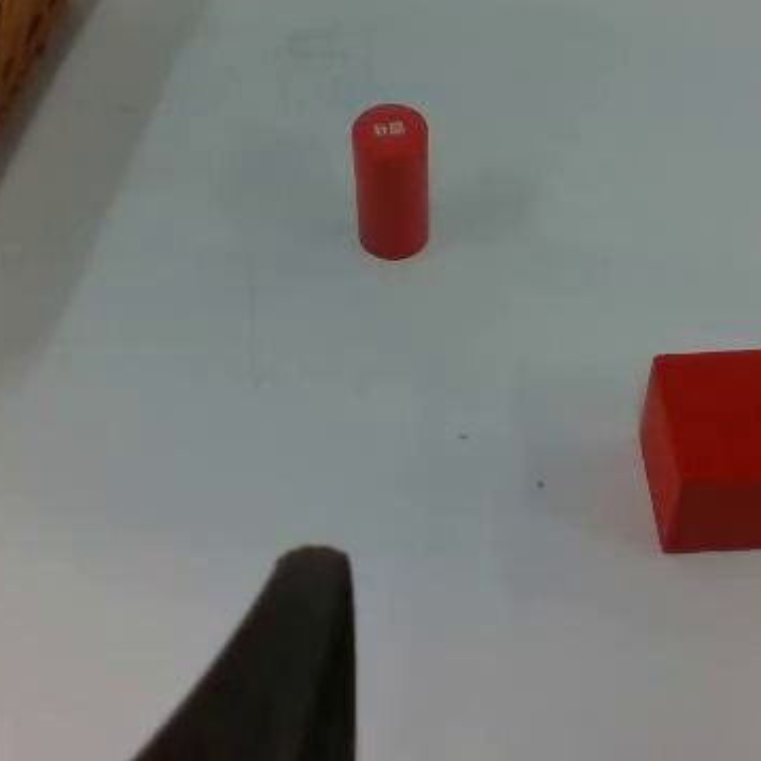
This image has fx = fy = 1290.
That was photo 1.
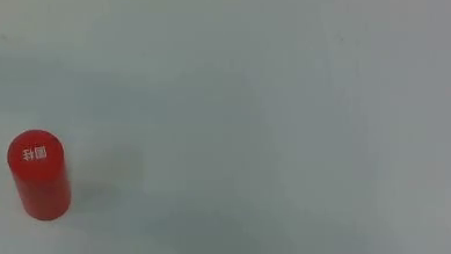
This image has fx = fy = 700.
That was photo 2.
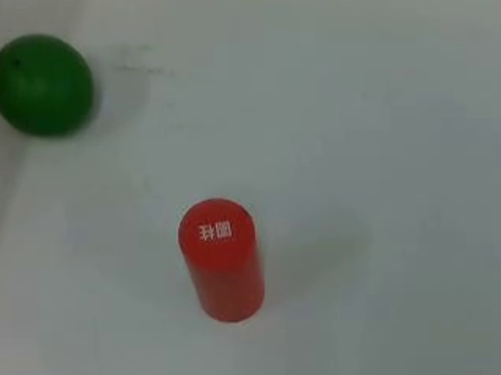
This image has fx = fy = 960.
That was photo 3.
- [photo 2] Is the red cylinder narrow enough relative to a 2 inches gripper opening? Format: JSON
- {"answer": true}
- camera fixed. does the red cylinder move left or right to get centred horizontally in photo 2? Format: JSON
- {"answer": "right"}
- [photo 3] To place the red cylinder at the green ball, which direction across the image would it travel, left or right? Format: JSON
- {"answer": "left"}
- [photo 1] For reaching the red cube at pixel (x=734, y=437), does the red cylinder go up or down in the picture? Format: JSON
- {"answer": "down"}
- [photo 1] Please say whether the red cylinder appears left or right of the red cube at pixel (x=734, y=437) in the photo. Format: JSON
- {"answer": "left"}
